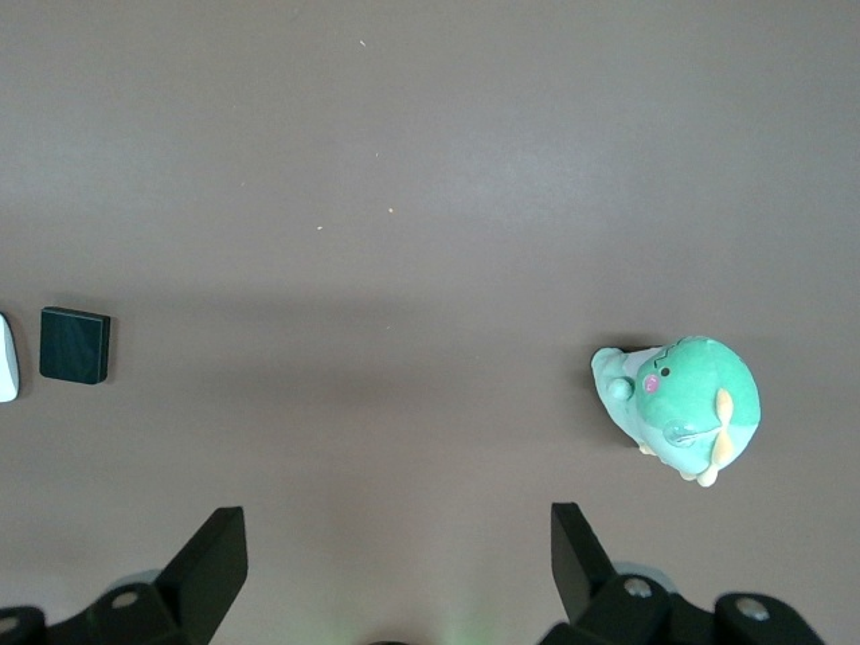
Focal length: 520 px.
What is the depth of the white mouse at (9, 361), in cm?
62.7
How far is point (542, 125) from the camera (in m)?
0.566
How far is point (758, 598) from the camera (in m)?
0.097
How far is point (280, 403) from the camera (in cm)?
63.0
